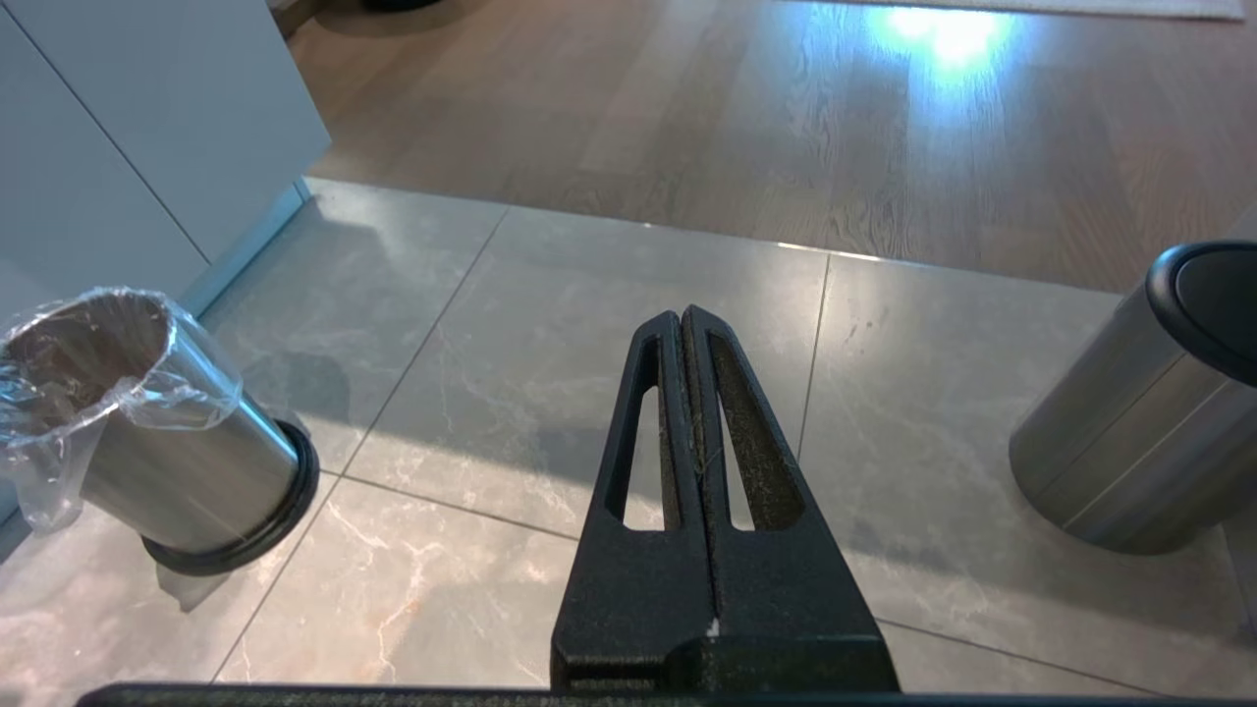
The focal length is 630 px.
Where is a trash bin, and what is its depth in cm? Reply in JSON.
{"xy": [137, 433], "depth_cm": 60.8}
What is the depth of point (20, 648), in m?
0.74
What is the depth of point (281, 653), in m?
0.72
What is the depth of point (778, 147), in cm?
125.9
